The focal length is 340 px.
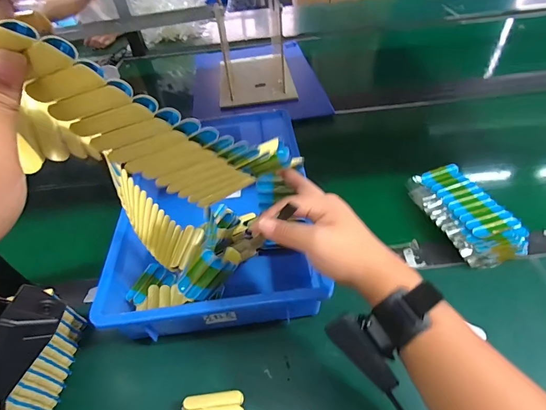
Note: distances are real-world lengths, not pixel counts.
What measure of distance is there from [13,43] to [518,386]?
0.352 meters

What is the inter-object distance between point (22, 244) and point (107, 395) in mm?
363

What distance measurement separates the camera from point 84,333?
463 mm

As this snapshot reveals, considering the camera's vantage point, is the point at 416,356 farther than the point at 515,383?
Yes

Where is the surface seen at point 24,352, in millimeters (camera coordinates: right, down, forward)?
(-153, 90, 207)

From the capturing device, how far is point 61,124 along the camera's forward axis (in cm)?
22.2

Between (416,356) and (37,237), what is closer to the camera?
(416,356)

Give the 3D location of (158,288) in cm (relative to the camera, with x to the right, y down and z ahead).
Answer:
(-16.3, 11.8, 47.8)

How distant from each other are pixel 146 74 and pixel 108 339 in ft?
3.378

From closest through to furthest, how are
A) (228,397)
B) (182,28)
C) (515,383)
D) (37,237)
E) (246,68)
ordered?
(515,383)
(228,397)
(37,237)
(246,68)
(182,28)

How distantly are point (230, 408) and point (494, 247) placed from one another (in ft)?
1.327

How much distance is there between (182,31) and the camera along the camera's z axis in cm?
120.8

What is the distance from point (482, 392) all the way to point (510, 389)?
0.017m

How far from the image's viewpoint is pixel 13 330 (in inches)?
7.70

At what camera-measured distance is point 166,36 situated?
1.196 metres

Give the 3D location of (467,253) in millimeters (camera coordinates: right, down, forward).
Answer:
(273, 68, 471)

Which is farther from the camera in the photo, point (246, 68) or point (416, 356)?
point (246, 68)

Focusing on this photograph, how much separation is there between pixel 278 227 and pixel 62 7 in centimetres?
143.4

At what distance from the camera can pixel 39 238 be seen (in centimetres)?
63.7

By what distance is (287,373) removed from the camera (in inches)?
16.06

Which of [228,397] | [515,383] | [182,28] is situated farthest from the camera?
[182,28]

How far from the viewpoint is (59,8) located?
49.15 inches

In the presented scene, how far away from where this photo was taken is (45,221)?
640mm
